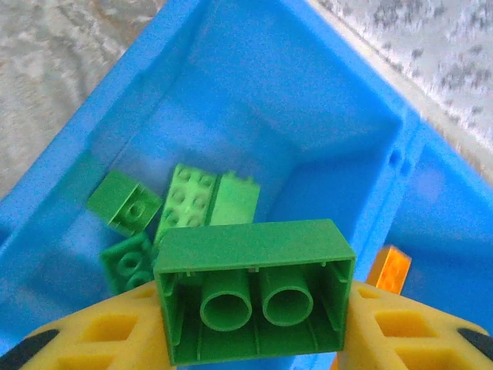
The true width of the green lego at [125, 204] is four centimetres.
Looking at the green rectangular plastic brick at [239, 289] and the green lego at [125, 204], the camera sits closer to the green rectangular plastic brick.
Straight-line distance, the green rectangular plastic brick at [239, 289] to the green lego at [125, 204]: fifteen centimetres.
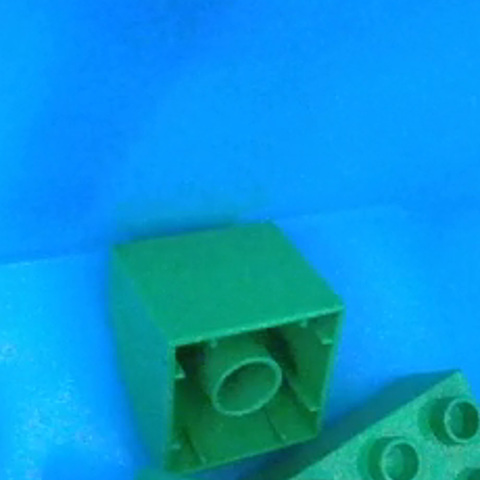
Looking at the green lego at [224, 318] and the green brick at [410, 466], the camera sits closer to the green lego.
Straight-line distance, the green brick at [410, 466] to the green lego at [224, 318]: five centimetres.
